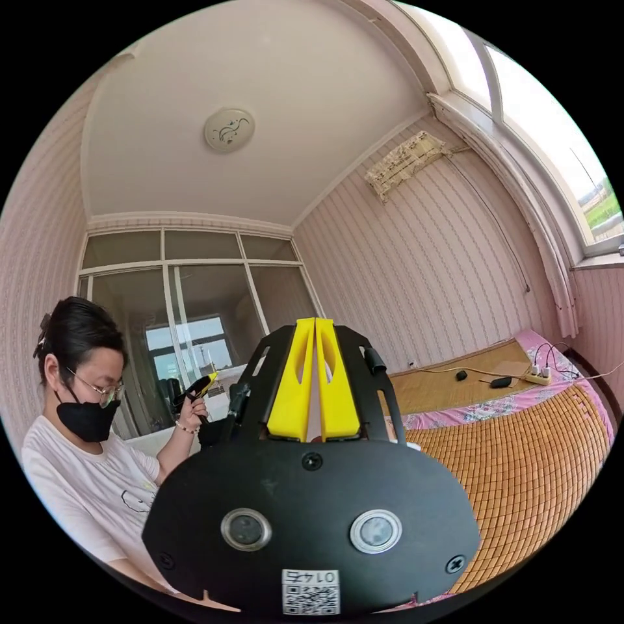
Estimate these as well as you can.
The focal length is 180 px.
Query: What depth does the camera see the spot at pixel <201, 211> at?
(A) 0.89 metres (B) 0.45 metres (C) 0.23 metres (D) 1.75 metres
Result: D
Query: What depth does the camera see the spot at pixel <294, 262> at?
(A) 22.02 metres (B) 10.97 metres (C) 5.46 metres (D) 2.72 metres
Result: D
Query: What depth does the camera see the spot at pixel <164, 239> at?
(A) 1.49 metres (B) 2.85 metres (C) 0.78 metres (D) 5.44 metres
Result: A
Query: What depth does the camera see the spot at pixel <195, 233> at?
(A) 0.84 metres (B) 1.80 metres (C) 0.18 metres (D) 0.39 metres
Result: B
